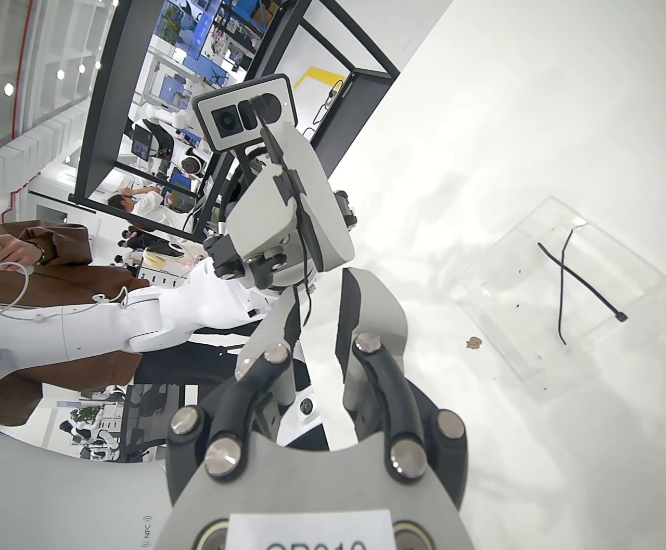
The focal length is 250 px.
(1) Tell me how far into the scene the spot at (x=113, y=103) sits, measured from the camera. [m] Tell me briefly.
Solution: Maybe 0.585 metres.
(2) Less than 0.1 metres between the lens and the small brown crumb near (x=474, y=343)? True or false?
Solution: False
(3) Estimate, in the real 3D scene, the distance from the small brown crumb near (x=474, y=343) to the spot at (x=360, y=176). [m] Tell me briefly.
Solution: ~0.311 metres
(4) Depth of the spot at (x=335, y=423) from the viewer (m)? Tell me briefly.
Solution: The depth is 0.334 metres.
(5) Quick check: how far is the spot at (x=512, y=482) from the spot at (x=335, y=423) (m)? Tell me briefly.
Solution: Around 0.209 metres, point to point.
